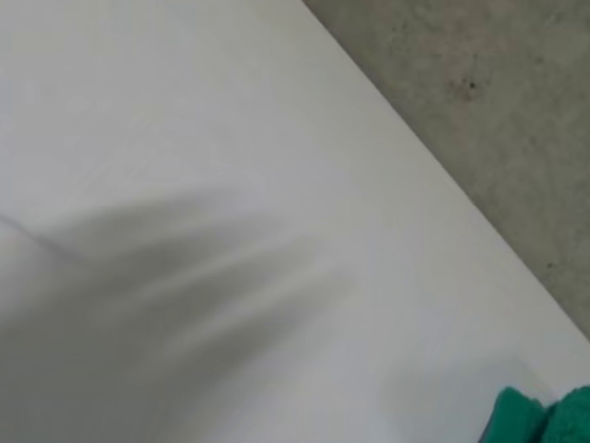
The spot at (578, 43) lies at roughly 58.5 centimetres from the camera.
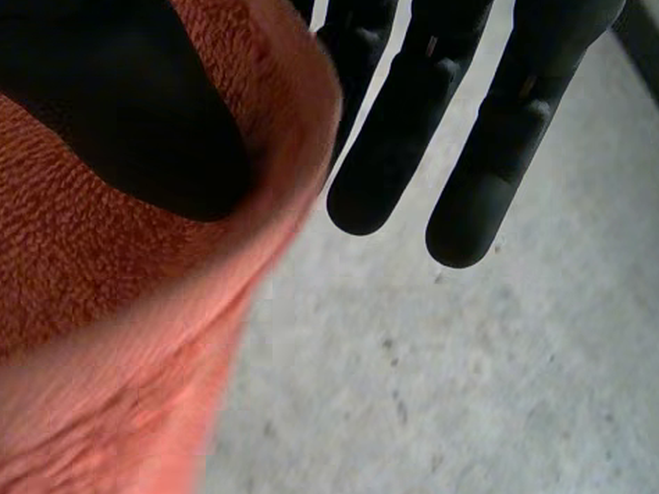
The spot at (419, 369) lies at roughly 68.8 centimetres from the camera.
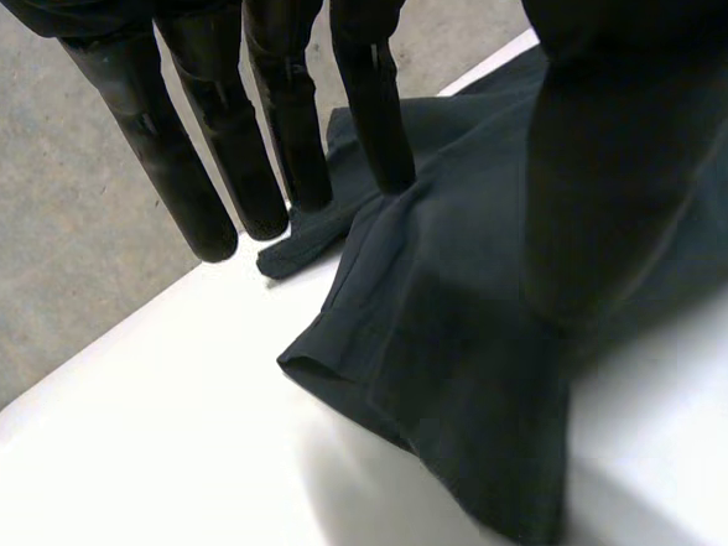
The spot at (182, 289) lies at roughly 63.4 centimetres from the camera.
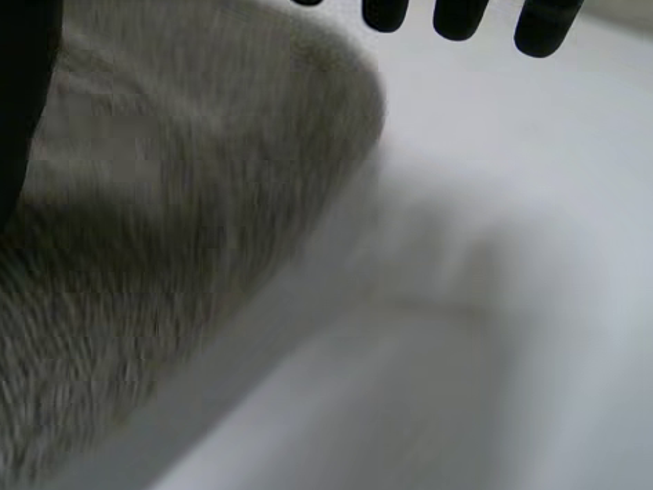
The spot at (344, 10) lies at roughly 42.9 centimetres from the camera.
